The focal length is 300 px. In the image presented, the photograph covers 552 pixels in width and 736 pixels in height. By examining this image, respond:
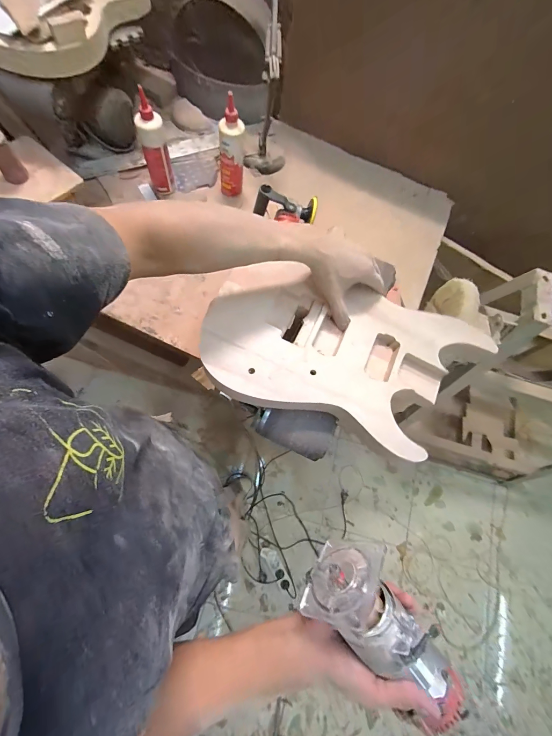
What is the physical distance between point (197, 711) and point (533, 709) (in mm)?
1618

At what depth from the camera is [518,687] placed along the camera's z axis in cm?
114.0

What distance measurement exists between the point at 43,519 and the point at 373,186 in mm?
1262

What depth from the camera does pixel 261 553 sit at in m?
1.20

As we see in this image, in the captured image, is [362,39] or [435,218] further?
[435,218]

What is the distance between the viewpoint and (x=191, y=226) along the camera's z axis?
0.33m

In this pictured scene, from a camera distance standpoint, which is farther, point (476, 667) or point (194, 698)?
point (476, 667)

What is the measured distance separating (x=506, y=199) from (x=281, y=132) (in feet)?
2.58

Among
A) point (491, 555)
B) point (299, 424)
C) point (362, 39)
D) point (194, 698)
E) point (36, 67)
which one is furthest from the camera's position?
point (491, 555)

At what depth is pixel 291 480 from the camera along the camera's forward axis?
4.409ft

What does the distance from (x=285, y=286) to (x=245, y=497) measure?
1066 mm

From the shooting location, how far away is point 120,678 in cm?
16.7

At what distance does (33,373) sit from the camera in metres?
0.21

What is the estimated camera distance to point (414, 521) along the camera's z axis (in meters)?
1.37

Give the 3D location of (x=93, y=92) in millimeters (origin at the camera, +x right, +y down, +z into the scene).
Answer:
(-391, -584, 675)

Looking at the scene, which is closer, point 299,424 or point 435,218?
point 299,424

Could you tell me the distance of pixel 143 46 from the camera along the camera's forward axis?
3.468 feet

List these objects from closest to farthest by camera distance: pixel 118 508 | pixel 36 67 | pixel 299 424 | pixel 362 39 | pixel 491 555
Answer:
pixel 118 508 → pixel 299 424 → pixel 36 67 → pixel 362 39 → pixel 491 555

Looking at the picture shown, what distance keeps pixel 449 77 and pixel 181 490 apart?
1.16m

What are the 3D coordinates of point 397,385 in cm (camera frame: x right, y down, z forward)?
(18.1, 3.0, 46.2)

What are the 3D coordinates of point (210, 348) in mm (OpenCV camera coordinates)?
(-94, -25, 433)

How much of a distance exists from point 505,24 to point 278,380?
958 millimetres

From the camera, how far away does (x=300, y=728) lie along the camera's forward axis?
105.3cm
